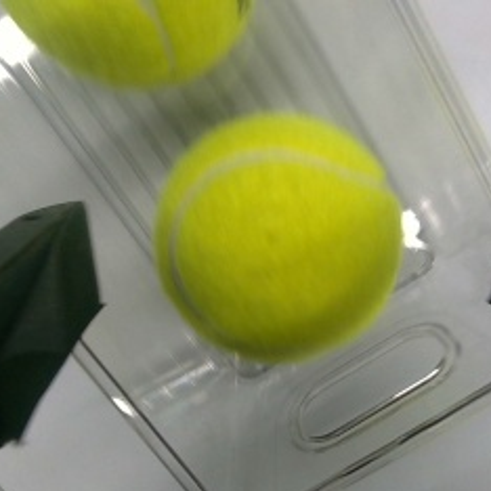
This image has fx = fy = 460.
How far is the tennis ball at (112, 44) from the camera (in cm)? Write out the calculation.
True size: about 4.6 cm
Opposite edges: (36, 44), (233, 44)
Size in pixels = 233 - 36 = 197 px
Depth = focal length * true size / size in pixels = 460 * 4.6 / 197 = 10.7 cm
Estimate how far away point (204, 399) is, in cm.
18.3
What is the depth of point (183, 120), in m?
0.158
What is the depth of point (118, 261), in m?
0.168
